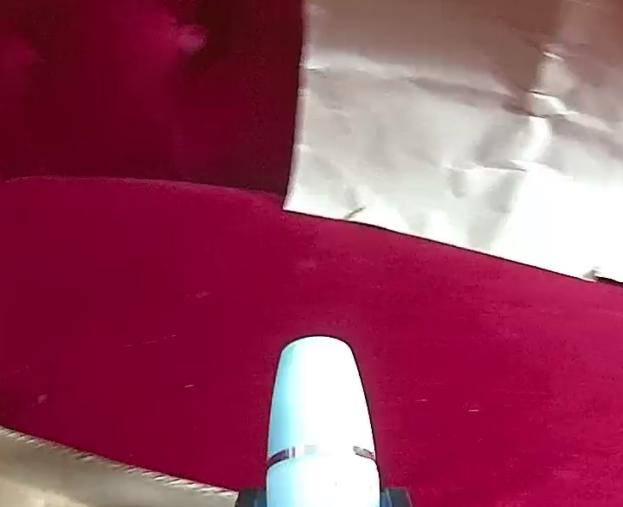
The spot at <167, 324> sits thirteen inches from the camera.
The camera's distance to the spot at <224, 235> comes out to sixteen inches.
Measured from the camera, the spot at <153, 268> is fifteen inches away.
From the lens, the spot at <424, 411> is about eleven inches away.
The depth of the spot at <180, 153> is nineteen inches.
